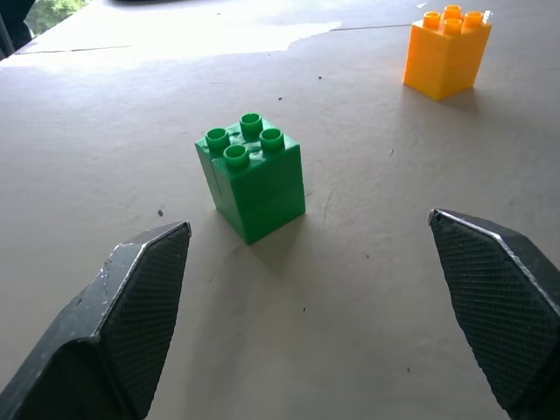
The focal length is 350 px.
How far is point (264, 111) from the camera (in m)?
0.215
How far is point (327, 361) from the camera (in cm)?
10.7
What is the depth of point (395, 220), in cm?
14.6
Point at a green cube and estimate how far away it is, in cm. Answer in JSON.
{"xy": [251, 162], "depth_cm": 13.0}
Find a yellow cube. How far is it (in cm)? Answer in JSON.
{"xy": [448, 43], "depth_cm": 19.5}
